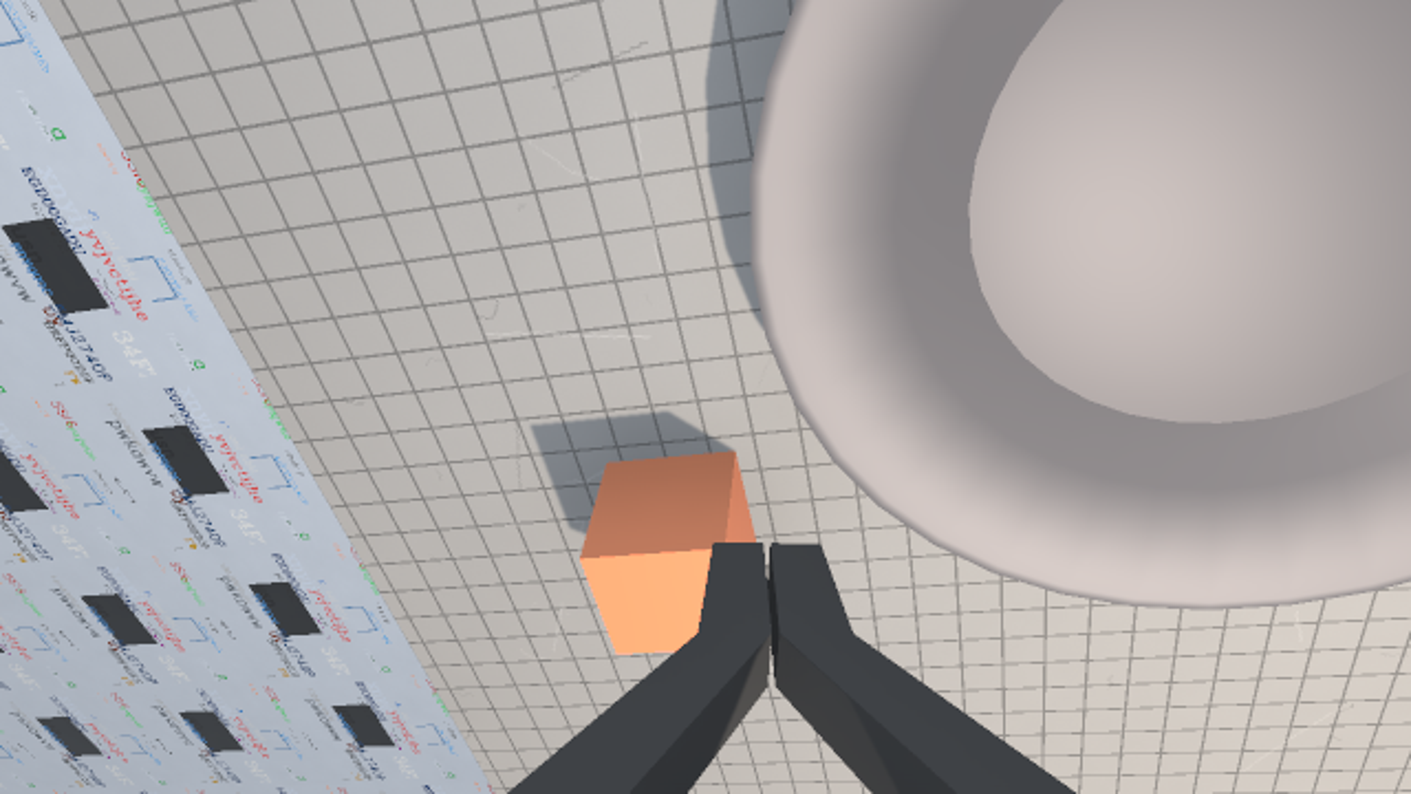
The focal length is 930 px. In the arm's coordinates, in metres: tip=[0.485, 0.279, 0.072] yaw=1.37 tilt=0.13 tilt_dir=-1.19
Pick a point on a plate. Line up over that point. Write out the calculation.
Plate: pixel (1103, 285)
Going straight down, the gripper lands at: (784, 249)
Gap right in the image ≈ 0.072 m
Gap up in the image ≈ -0.013 m
Image right, in the arm's axes = (cos(yaw), sin(yaw)) = (cos(1.37), sin(1.37)) = (0.199, 0.980)
Image up, in the arm's axes = (-sin(yaw), cos(yaw)) = (-0.980, 0.199)
Move = gap right × image right + gap up × image up = 0.072 × (0.199, 0.980) + (-0.013) × (-0.980, 0.199) = (0.027, 0.068) m
New position = tip + move = (0.485, 0.279) + (0.027, 0.068) = (0.512, 0.347) m
Length of the move = √(0.027² + 0.068²) = 0.073 m
Lined up before the move (within 0.02 m)? 0.073 ≥ 0.02, so no
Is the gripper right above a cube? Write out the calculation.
Cube: pixel (660, 543)
Going straight down, the gripper lands at: (784, 249)
Gap right in the image ≈ -0.025 m
Gap up in the image ≈ -0.076 m
Image right, in the arm's axes = (cos(yaw), sin(yaw)) = (cos(1.37), sin(1.37)) = (0.199, 0.980)
Image up, in the arm's axes = (-sin(yaw), cos(yaw)) = (-0.980, 0.199)
Move = gap right × image right + gap up × image up = -0.025 × (0.199, 0.980) + (-0.076) × (-0.980, 0.199) = (0.070, -0.040) m
New position = tip + move = (0.485, 0.279) + (0.070, -0.040) = (0.555, 0.239) m
Length of the move = √(0.070² + (-0.040)²) = 0.081 m
Lined up (within 0.02 m)? 0.081 ≥ 0.02, so no
